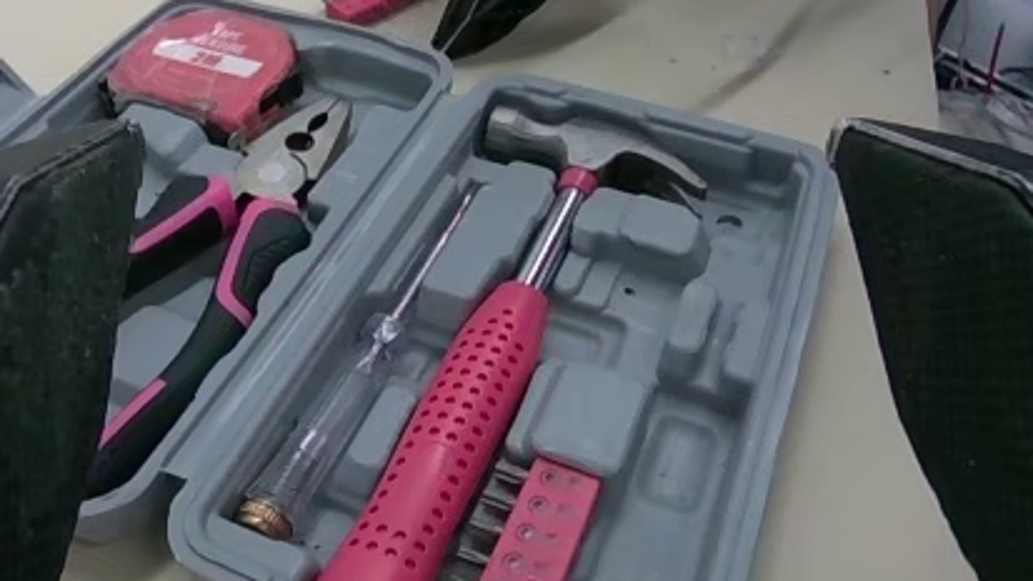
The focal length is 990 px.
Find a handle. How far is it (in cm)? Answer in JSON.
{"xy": [378, 577], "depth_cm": 19.9}
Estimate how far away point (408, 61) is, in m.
0.34
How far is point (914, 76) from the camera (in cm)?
37.5
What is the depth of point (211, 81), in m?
0.32
